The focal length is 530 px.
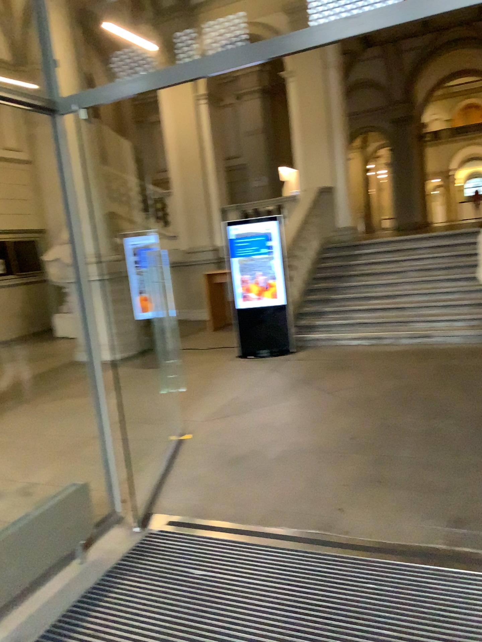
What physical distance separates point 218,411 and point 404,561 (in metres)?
2.67

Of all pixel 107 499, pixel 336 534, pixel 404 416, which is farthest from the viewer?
pixel 404 416

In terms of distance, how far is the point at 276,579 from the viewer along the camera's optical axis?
2379 millimetres

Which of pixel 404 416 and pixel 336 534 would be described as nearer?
pixel 336 534

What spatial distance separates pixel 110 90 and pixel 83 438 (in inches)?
114

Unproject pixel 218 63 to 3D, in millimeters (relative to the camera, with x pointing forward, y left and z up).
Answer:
(2447, 108, 1175)

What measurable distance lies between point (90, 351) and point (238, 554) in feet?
4.32

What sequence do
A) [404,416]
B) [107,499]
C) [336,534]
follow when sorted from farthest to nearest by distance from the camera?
[404,416]
[107,499]
[336,534]

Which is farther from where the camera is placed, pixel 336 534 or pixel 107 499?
pixel 107 499

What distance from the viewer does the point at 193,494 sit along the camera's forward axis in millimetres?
3293

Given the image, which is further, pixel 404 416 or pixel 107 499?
pixel 404 416

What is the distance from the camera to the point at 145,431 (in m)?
4.53

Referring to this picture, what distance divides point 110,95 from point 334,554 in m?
2.50

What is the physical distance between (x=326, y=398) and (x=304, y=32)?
327 centimetres

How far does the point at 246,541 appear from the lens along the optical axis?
2.70m

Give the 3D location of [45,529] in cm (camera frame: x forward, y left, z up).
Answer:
(246, 91, -97)

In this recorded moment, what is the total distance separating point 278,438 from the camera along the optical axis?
4059mm

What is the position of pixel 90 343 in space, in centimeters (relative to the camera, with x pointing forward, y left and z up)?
(295, 84, -14)

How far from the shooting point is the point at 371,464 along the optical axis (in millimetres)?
3434

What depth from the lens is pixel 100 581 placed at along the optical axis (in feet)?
8.22

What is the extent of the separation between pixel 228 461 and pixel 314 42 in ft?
8.68

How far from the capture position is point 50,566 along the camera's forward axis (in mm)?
2545

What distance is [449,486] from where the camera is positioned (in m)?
3.04
